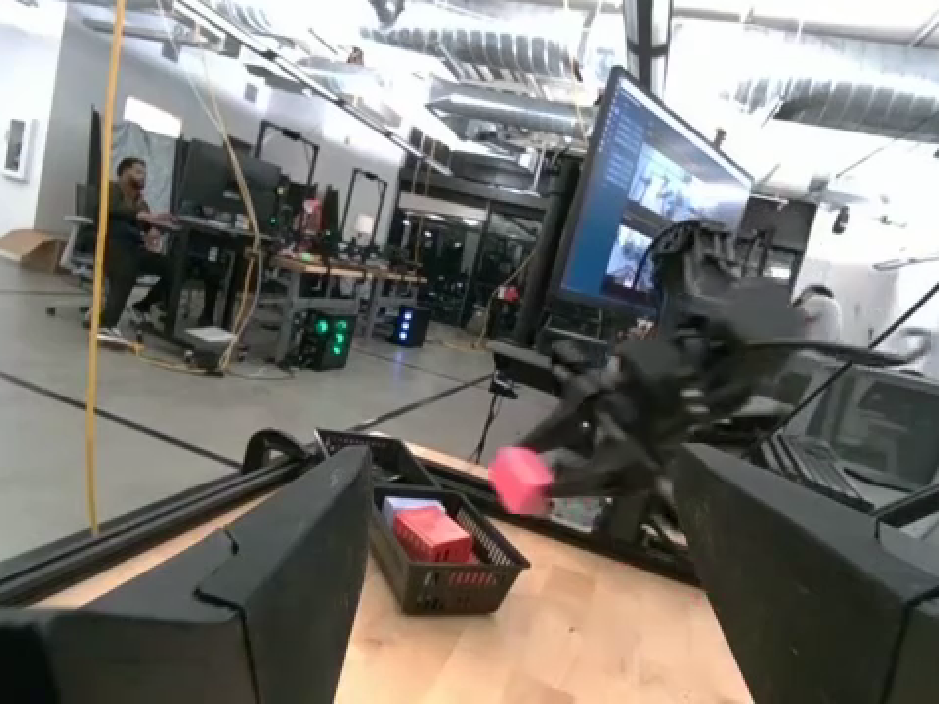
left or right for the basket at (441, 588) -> left
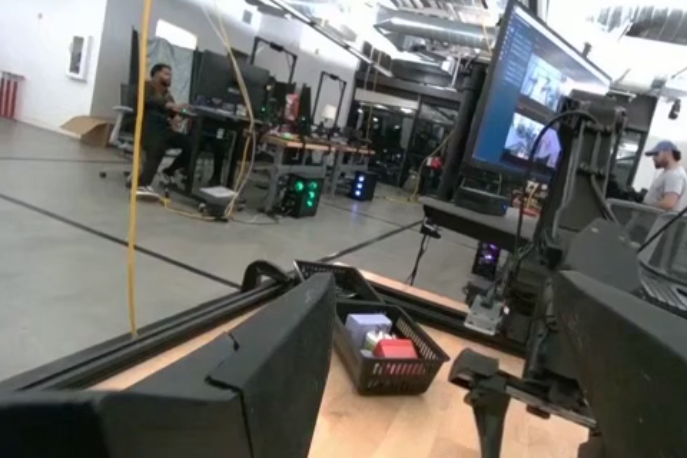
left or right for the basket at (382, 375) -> left
